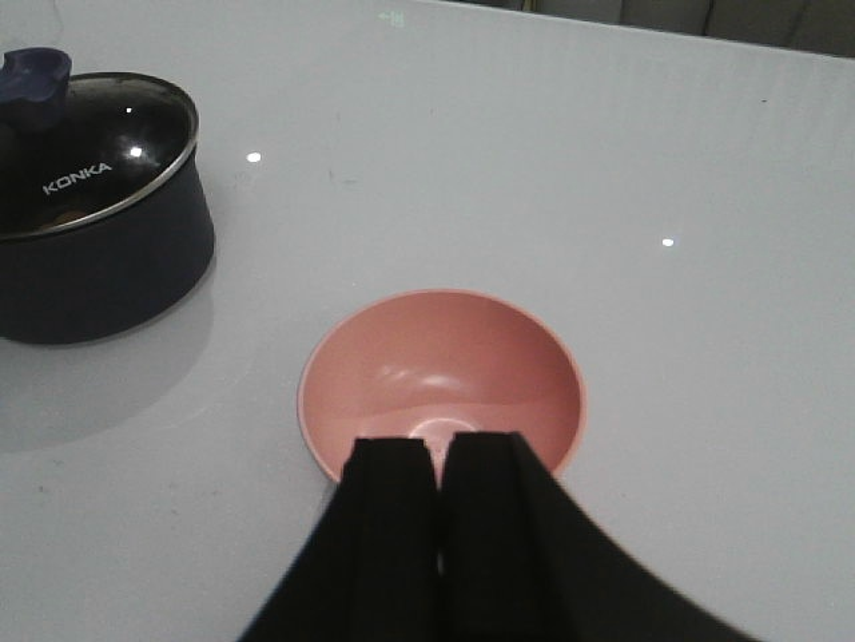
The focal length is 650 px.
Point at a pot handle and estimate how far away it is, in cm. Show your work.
Position in the image: (34, 74)
Edges: (35, 48), (35, 130)
Apparent size = 130 - 48 = 82 px
Real size ≈ 5.2 cm
Distance from the camera = focal length * real size / apparent size = 650 * 5.2 / 82 = 41.2 cm
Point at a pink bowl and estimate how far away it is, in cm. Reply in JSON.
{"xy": [429, 364], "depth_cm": 39.5}
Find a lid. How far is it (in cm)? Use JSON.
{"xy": [90, 141], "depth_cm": 40.6}
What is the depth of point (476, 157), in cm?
56.9
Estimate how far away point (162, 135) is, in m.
0.42
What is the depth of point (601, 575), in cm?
7.6
